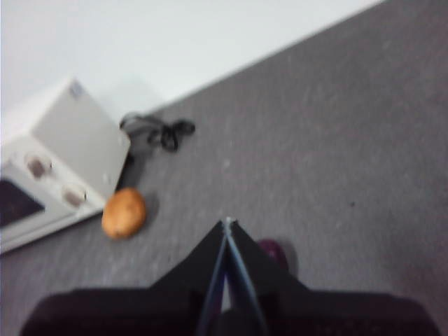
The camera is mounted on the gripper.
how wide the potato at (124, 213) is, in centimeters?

6.3

